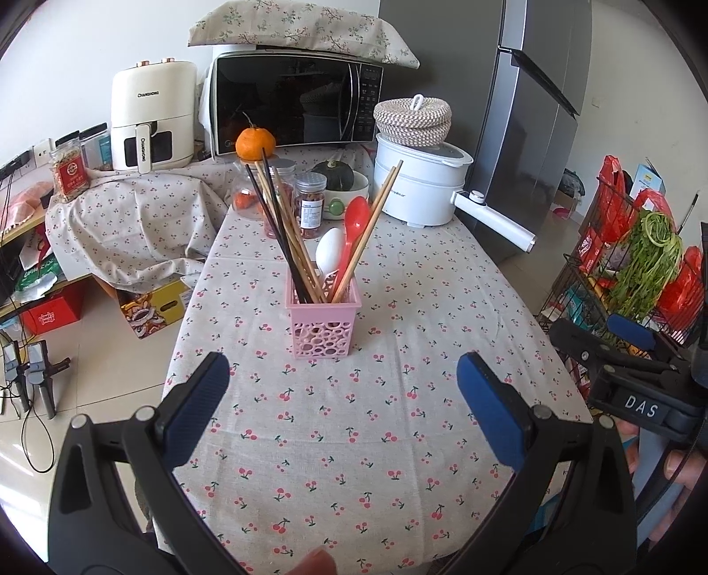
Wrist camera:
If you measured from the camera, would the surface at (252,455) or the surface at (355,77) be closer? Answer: The surface at (252,455)
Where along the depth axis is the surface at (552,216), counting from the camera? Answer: 1.820 metres
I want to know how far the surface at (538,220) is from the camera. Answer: 1.064 metres
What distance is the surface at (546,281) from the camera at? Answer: 1.062 metres
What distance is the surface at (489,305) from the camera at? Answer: 0.434 metres
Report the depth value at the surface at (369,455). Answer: 0.239 metres
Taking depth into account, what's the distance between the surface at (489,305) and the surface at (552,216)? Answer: 2.183 metres
